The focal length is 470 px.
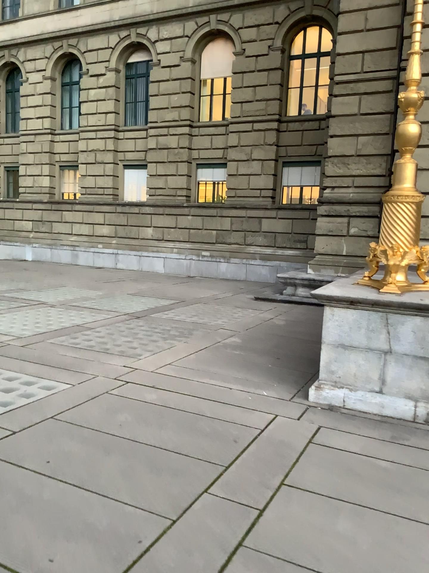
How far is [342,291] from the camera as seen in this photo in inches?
188

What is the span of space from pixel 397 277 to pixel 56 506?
143 inches

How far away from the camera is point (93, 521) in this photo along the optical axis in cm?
268

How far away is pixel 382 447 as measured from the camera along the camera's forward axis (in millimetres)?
3854

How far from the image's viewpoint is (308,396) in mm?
4855

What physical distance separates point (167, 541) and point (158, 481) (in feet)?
2.03

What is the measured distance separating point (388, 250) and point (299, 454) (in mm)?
2289

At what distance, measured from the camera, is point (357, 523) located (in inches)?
111

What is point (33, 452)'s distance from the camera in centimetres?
346

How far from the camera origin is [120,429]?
3.90 m

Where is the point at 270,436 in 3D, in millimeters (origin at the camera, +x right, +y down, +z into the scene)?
(474, 1302, 3961)

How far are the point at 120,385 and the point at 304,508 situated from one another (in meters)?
2.52

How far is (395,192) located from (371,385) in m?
1.95

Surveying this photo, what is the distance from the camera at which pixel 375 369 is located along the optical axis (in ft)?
15.3

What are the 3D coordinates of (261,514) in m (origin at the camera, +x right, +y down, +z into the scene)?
(0.29, 1.41, 2.85)

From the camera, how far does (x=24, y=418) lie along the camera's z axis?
13.2 ft

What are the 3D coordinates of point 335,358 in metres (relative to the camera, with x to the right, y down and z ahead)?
(1.24, 0.79, 4.83)
